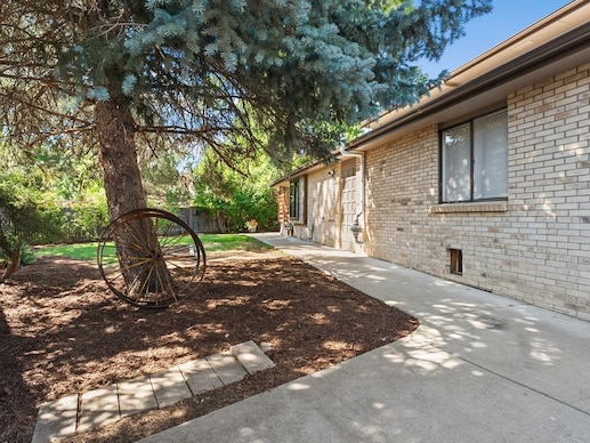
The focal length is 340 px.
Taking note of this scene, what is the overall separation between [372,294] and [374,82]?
3.05m

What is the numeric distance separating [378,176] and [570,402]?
6.48 metres

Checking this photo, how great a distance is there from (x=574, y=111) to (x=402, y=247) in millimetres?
3887

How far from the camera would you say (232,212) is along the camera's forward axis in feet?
64.1

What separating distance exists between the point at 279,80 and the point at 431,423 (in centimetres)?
305

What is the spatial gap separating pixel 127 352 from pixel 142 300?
52.0 inches

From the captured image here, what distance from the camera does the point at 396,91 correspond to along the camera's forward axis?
3592 millimetres

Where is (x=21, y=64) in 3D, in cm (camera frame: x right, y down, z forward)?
(-324, -186, 371)

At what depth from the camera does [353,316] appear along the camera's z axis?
13.2 ft

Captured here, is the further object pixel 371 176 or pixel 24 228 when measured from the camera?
pixel 371 176

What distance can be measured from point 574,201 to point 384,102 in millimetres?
2503

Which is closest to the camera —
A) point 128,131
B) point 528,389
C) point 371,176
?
point 528,389

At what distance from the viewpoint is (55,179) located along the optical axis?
7150 millimetres

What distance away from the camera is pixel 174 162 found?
8168 mm

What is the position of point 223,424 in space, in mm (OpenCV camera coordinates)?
(-449, 1254, 2061)

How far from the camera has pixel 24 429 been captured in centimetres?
195

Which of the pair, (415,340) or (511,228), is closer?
(415,340)

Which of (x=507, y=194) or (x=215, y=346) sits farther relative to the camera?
(x=507, y=194)

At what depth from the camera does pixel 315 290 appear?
5.22 metres

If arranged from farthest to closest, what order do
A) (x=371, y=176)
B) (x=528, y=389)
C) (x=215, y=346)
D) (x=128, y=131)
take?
1. (x=371, y=176)
2. (x=128, y=131)
3. (x=215, y=346)
4. (x=528, y=389)

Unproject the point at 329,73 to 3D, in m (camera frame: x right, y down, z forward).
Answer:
(0.28, -1.24, 2.84)

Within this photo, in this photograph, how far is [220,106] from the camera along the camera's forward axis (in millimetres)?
5056

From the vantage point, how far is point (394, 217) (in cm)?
774
